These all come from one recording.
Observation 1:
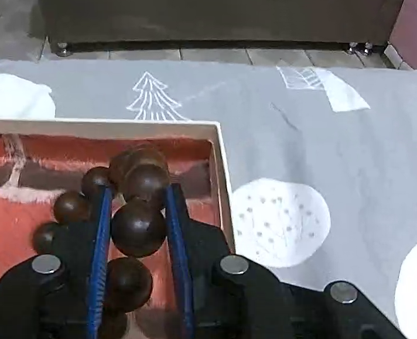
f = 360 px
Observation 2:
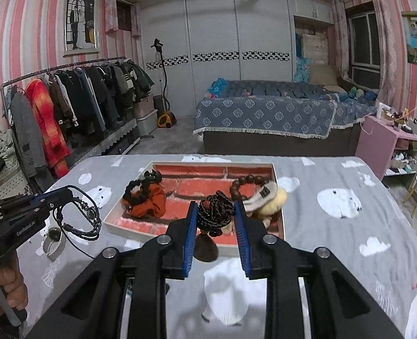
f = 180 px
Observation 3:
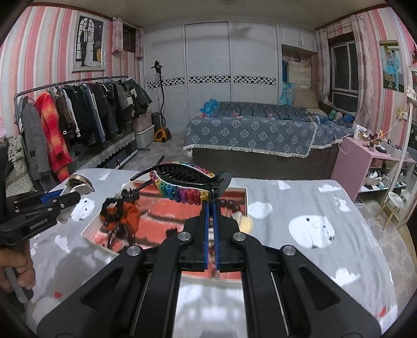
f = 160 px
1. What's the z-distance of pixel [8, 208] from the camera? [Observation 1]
7.1 inches
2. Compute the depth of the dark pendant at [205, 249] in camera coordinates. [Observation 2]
4.6 inches
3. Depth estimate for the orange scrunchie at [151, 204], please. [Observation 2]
13.5 inches
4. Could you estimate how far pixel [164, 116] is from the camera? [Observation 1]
9.2 inches
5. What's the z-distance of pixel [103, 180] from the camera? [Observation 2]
18.9 inches
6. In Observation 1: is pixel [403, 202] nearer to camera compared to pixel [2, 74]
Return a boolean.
true
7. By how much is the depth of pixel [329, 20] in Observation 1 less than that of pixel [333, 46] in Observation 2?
31.1 inches
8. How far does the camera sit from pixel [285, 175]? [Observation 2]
16.4 inches
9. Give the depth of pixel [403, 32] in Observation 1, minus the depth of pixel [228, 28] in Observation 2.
-41.1 inches
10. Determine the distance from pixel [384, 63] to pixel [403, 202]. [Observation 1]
67.2 inches
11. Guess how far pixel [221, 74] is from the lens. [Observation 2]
119.7 inches
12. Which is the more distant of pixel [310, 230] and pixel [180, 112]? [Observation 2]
pixel [180, 112]
